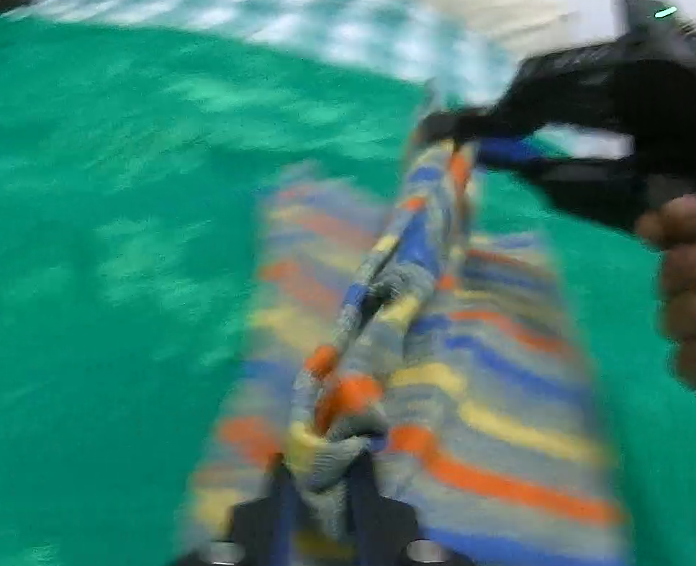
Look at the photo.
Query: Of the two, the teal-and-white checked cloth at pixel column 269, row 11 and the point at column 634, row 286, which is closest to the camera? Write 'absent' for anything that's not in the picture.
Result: The point at column 634, row 286 is closer.
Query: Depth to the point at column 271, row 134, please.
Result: 15.3 inches.
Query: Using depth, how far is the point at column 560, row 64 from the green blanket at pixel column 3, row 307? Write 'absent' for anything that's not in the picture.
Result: Looks like 11.6 inches.
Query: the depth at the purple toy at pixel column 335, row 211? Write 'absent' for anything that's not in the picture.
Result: absent
